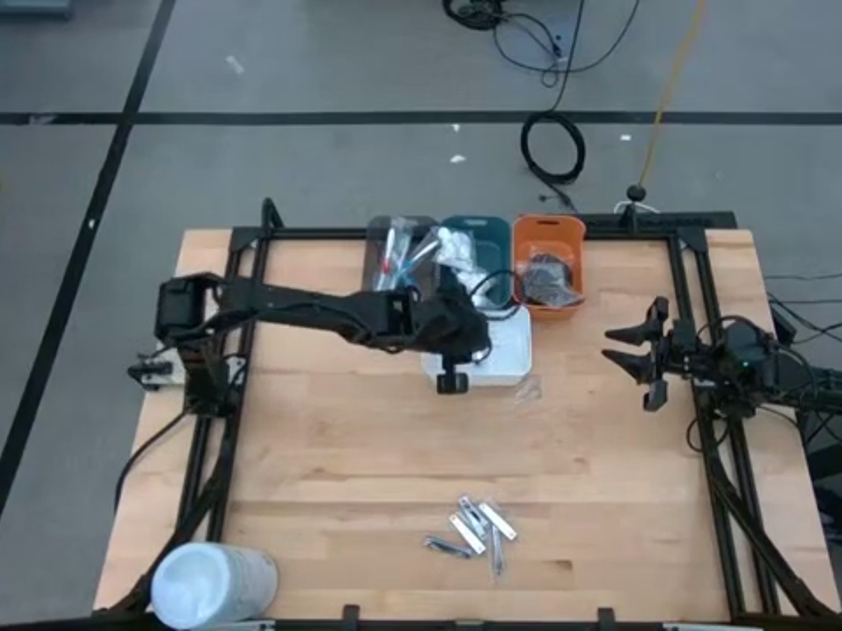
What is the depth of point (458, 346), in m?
0.86
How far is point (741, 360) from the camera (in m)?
0.79
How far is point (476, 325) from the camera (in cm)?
85.8
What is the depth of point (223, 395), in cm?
91.7
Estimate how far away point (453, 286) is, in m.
0.92
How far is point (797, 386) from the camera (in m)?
0.85
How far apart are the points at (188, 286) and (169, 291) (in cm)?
2.3
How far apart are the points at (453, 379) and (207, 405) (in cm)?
41.2
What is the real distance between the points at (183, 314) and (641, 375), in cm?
65.0
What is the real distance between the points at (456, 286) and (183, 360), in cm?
42.3
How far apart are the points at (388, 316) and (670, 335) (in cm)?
43.5
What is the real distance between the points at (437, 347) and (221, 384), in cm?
35.9
